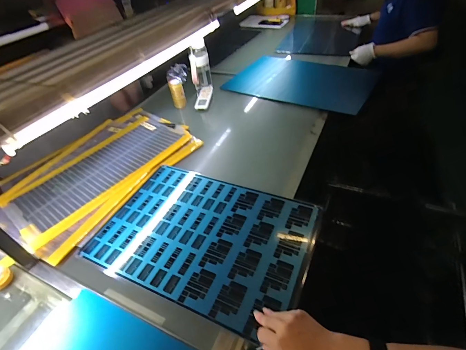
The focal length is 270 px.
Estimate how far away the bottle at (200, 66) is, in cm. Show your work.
Edges: (202, 38), (197, 95)
Physical size ≈ 24.5 cm
Size in pixels = √((202 − 197)² + (95 − 38)²) = 57 px
Depth = focal length × physical size ÷ size in pixels = 270 × 24.5 ÷ 57 = 116.1 cm
